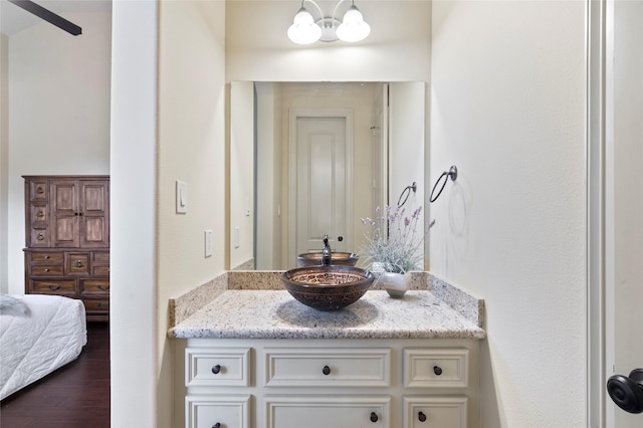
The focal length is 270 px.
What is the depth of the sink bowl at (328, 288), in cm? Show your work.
Endpoints: (281, 281), (374, 281)
Physical size ≈ 37.6 cm
Size in pixels = 374 − 281 = 93 px
Distance from the camera = focal length × physical size ÷ size in pixels = 270 × 37.6 ÷ 93 = 109.2 cm
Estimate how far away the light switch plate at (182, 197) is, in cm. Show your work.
Endpoints: (181, 180), (181, 214)
Physical size ≈ 13.5 cm
Size in pixels = 214 − 180 = 34 px
Distance from the camera = focal length × physical size ÷ size in pixels = 270 × 13.5 ÷ 34 = 107.2 cm
